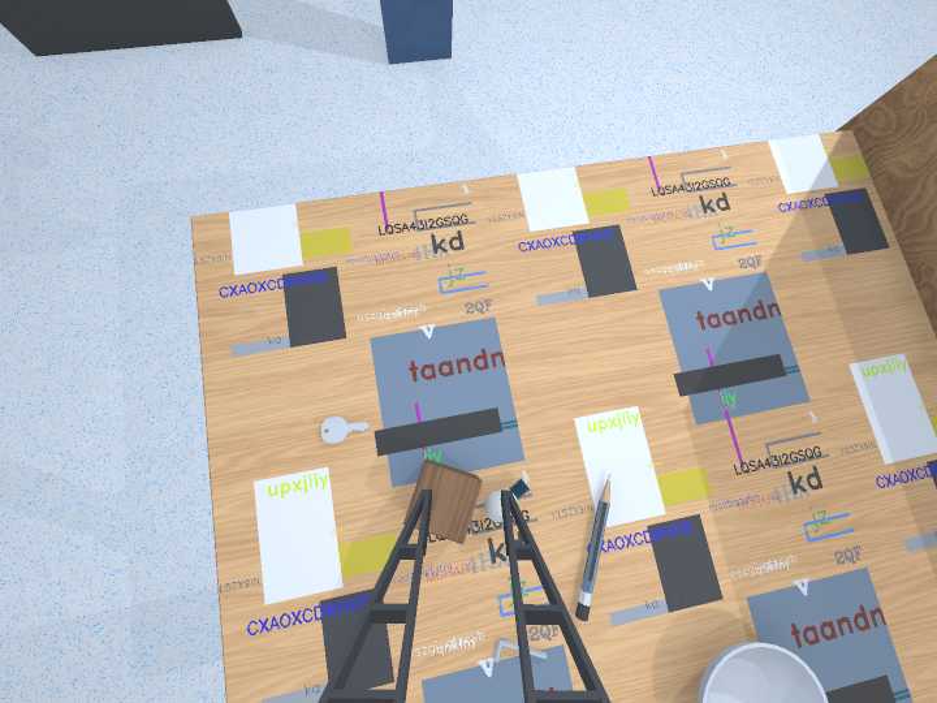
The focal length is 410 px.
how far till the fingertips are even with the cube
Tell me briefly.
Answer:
About 5.5 inches.
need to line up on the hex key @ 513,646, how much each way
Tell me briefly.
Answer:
1.5 inches right and 10.1 inches down.
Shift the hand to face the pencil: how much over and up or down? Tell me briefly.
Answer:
Move 4.4 inches right and 7.6 inches down.
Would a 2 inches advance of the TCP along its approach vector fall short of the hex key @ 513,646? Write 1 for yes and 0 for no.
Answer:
1
